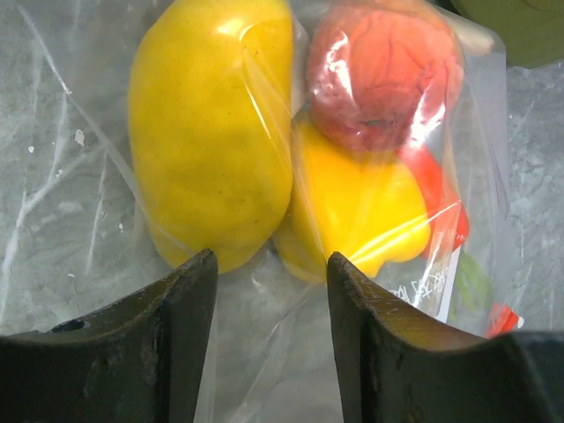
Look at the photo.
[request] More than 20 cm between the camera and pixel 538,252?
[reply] yes
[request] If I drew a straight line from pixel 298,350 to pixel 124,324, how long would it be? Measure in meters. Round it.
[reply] 0.16 m
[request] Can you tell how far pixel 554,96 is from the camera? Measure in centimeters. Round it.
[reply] 38 cm
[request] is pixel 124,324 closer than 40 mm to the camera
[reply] no
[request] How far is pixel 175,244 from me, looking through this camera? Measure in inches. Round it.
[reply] 6 in
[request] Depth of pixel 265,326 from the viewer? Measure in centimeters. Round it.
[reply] 21 cm
